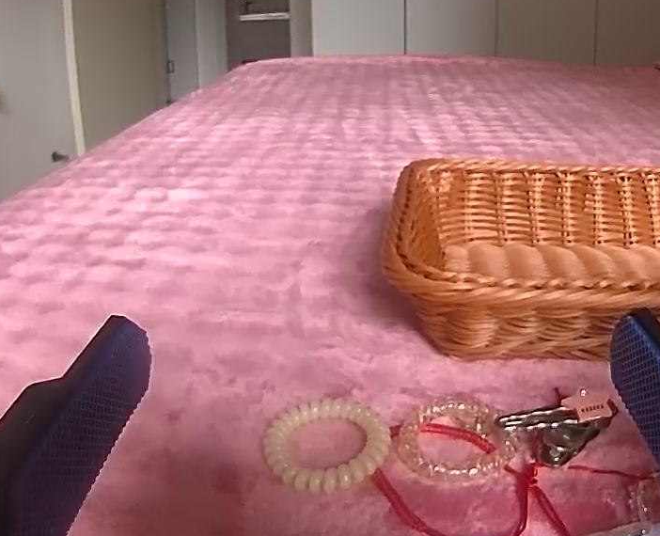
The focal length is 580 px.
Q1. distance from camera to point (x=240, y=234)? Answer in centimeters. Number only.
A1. 44.8

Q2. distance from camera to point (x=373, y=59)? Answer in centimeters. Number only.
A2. 136.1

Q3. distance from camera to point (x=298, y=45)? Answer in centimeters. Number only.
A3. 244.9

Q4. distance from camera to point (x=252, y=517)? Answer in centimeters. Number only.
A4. 20.9

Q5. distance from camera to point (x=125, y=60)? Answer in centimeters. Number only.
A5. 250.4

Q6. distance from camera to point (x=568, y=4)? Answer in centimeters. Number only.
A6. 190.5

